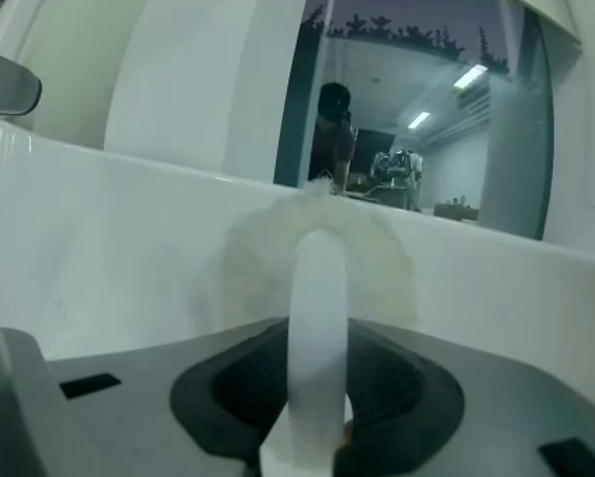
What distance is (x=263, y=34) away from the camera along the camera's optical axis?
7.51 inches

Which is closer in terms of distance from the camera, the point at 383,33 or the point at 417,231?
the point at 417,231

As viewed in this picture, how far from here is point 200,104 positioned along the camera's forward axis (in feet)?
0.67

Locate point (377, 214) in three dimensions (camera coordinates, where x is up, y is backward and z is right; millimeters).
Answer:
(14, -125, 50)

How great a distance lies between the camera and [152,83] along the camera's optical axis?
20.9 centimetres

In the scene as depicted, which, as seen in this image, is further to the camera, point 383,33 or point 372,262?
point 383,33

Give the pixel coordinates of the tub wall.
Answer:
(556, 303)

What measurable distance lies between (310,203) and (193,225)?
0.10m

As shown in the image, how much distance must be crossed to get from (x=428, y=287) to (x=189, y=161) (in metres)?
0.27

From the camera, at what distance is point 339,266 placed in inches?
4.29

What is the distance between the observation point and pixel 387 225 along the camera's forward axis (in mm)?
124

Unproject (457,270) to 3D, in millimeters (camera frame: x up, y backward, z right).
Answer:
(-30, -144, 128)

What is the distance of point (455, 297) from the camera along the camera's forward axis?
14.5 cm

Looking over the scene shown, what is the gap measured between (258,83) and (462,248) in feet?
0.91

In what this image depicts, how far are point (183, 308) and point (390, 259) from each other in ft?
0.59

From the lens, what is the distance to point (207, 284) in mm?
173

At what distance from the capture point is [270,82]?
0.23m
